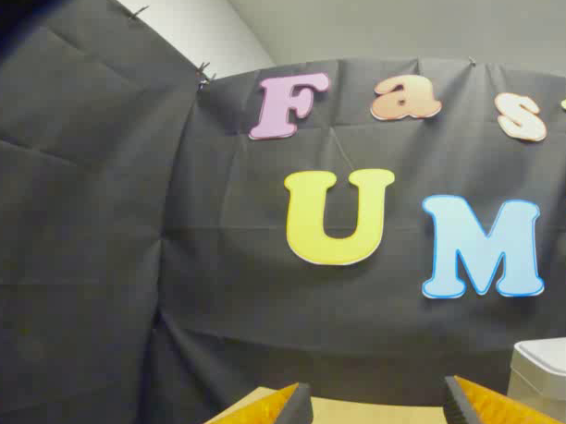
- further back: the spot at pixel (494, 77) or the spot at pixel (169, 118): The spot at pixel (169, 118).
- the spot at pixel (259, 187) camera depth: 105.7 cm.
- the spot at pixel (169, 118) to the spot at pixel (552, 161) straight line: 152.8 cm.
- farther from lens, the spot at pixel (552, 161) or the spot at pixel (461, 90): The spot at pixel (461, 90).
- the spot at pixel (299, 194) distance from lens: 98.9 cm.
